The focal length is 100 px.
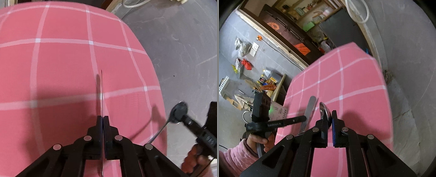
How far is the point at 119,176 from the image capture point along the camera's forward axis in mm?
122

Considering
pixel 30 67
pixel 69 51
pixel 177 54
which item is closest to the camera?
pixel 30 67

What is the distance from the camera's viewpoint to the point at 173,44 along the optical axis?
0.444 metres

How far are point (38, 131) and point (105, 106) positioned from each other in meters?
0.106

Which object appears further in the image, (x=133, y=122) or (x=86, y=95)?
(x=133, y=122)

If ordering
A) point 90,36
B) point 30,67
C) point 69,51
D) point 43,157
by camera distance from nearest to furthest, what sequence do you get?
point 43,157
point 30,67
point 69,51
point 90,36

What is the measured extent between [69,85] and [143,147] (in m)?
0.121

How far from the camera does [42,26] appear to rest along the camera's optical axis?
12.6cm

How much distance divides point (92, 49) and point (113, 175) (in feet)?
0.765

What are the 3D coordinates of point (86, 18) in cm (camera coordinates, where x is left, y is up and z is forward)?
(4.9, 16.6, 18.4)

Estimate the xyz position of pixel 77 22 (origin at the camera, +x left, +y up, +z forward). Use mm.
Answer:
(64, 144, 170)

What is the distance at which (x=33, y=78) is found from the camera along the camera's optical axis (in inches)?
4.26

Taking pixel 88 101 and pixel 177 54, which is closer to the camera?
pixel 88 101

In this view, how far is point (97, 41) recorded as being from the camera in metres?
0.188

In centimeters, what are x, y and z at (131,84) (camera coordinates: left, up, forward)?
(-4.6, 0.7, 19.3)

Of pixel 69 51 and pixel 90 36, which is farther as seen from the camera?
pixel 90 36

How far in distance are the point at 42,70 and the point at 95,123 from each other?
112 mm

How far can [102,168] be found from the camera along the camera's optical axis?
0.365ft

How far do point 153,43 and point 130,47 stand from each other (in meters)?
0.437

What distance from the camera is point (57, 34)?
14.3 centimetres

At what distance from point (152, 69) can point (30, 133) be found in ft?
0.997

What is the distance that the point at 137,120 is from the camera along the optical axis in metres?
0.174

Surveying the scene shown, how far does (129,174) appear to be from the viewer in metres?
0.038
